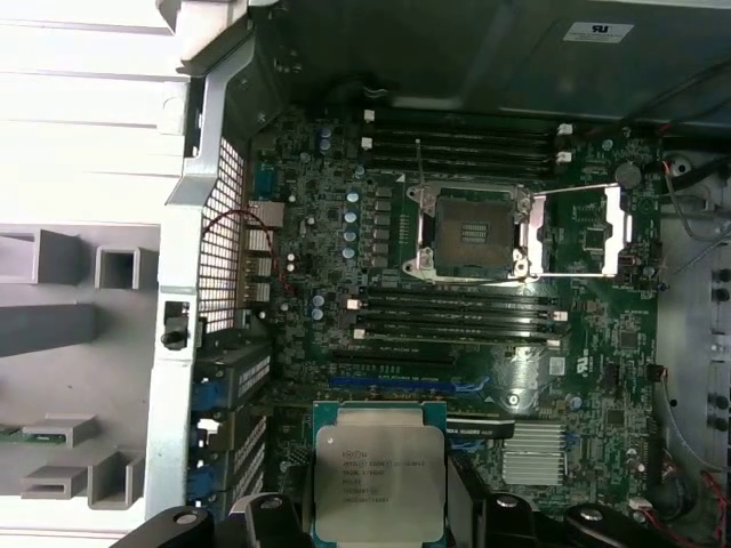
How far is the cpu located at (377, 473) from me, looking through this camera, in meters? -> 0.143 m
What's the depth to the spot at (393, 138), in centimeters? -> 33.4 cm
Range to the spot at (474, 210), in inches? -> 13.2 in
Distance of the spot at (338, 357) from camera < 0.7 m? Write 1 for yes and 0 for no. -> 1
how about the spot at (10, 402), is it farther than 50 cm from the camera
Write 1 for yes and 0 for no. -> 0
